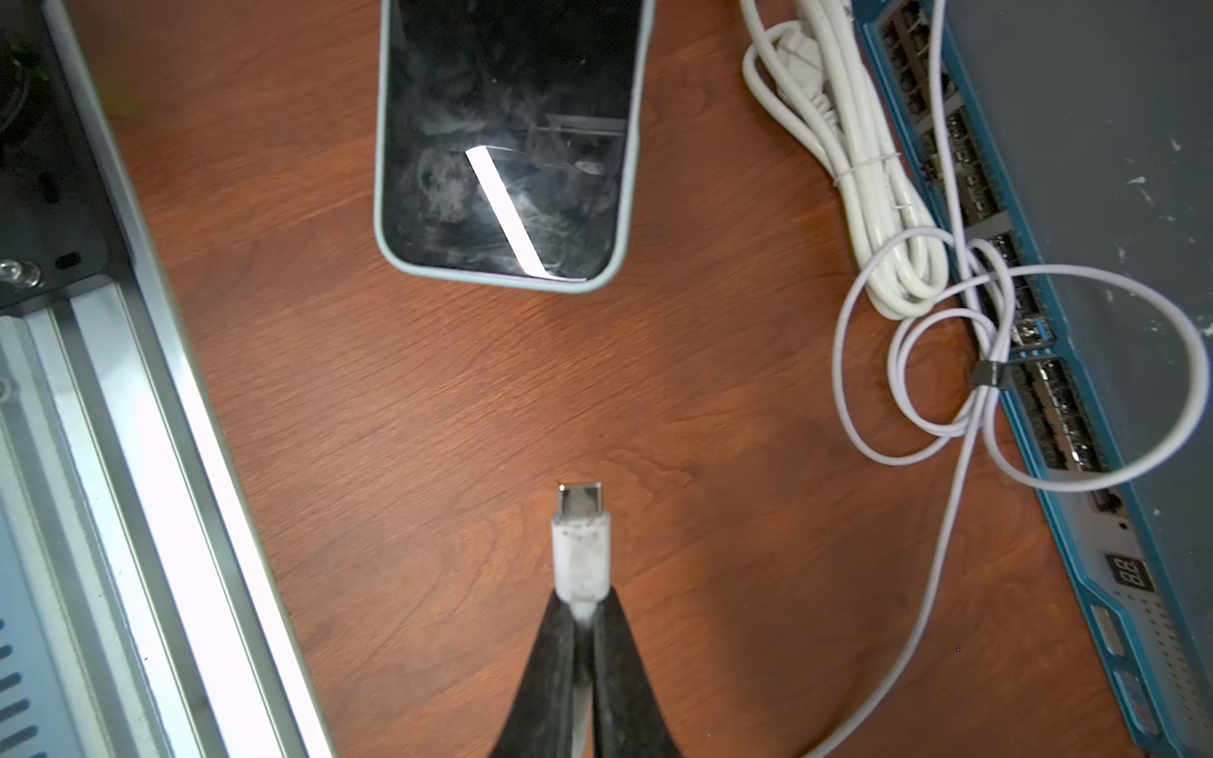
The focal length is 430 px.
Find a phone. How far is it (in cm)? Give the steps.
Pixel: (509, 144)
Opposite edges: (377, 139), (638, 147)
Size in pixels = √((638 − 377)² + (147 − 139)²) = 261 px
True size ≈ 7.2 cm
Distance from the camera = focal length × true size ÷ size in pixels = 430 × 7.2 ÷ 261 = 11.9 cm
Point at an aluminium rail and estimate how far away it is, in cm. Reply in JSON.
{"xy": [165, 525], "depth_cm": 19.4}
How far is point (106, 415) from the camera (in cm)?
19.5
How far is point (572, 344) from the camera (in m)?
0.224
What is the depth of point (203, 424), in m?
0.200
